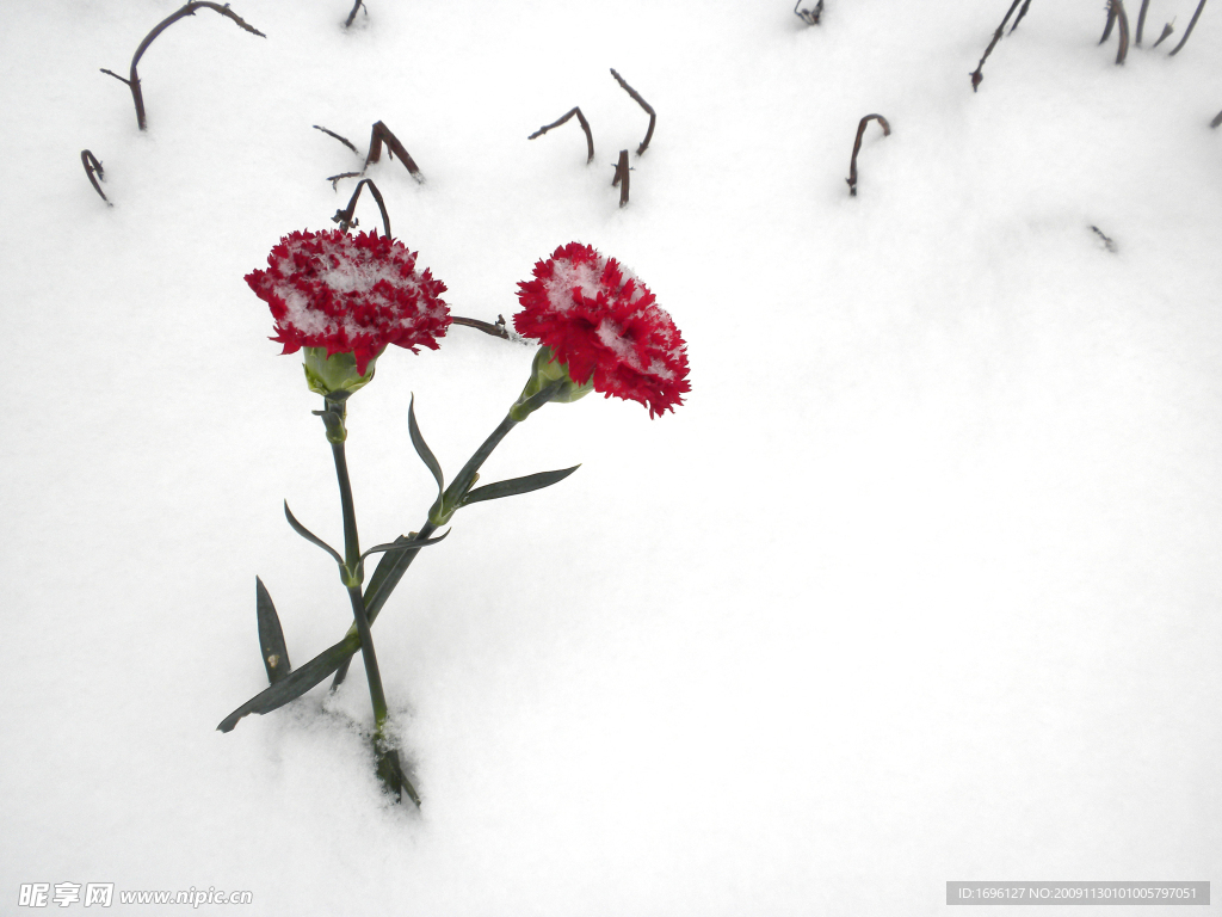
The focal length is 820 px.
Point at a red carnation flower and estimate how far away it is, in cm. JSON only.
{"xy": [351, 296], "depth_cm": 21.3}
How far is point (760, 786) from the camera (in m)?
0.29
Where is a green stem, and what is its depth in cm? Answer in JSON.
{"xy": [360, 615], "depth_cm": 25.9}
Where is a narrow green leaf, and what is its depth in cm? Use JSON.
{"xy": [295, 682], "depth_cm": 26.0}
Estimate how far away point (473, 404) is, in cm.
36.1
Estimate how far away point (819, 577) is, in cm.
32.8
